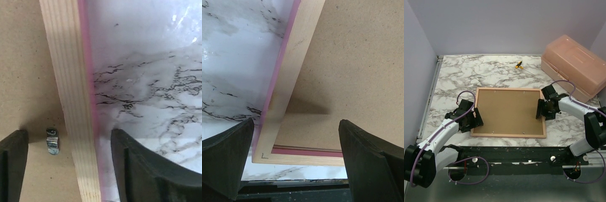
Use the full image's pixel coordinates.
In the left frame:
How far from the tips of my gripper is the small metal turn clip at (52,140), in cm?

1.4 centimeters from the fingertips.

